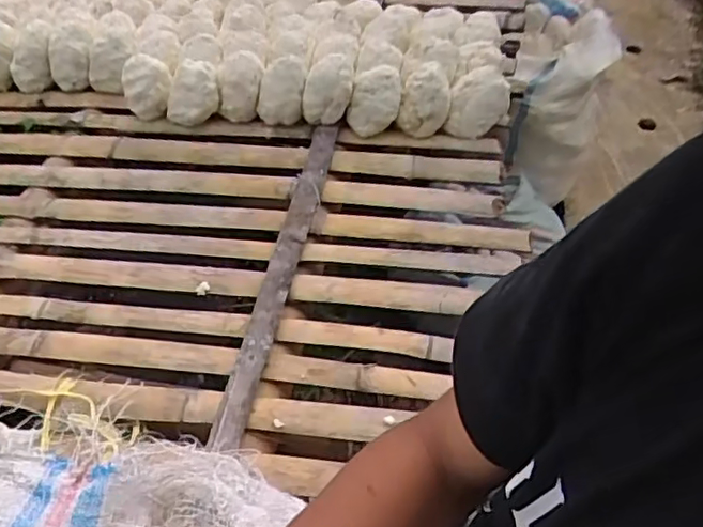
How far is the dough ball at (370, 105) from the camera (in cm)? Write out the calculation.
Edges: (384, 64), (366, 138)
Real span ≈ 11.2 cm
Apparent span = √((384 − 366)² + (138 − 64)²) = 76 px
Focal length ≈ 660 px
Depth = focal length × real span ÷ apparent span = 660 × 11.2 ÷ 76 = 97.3 cm
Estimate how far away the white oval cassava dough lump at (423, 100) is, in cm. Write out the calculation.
Edges: (433, 61), (418, 138)
Real span ≈ 11.6 cm
Apparent span = √((433 − 418)² + (138 − 61)²) = 78 px
Depth = focal length × real span ÷ apparent span = 660 × 11.6 ÷ 78 = 98.2 cm
